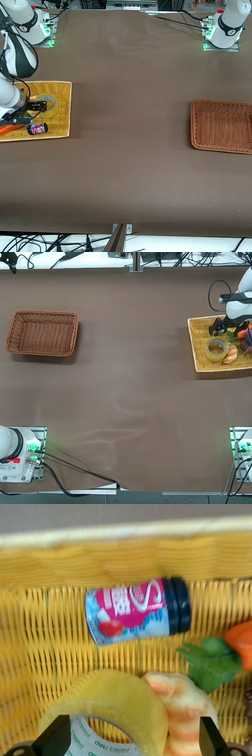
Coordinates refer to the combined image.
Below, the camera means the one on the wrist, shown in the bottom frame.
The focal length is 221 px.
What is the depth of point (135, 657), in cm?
22.6
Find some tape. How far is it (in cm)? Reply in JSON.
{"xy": [110, 714], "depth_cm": 16.8}
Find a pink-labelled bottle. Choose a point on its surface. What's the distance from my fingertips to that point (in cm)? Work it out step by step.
Where the fingertips would meet: at (136, 721), depth ≈ 16.4 cm
Pink-labelled bottle: at (139, 612), depth ≈ 16.4 cm
Ahead = object depth − fingertip depth = 16.4 − 16.4 = 0.0 cm
Right of the fingertips ≈ 0.2 cm
Down from the fingertips ≈ -8.1 cm
Straight-line distance = √(ahead² + right² + down²) = √(0.0² + 0.2² + (-8.1)²) = 8.1 cm
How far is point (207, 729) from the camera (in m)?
0.13
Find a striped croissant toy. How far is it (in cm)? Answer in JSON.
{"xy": [184, 723], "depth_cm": 20.4}
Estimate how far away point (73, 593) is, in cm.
20.8
